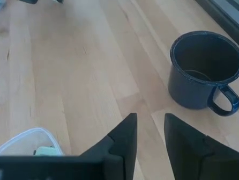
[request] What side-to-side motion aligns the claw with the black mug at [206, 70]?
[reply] right: 12.0 centimeters
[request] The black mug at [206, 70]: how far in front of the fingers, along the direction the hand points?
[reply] approximately 21.7 centimeters
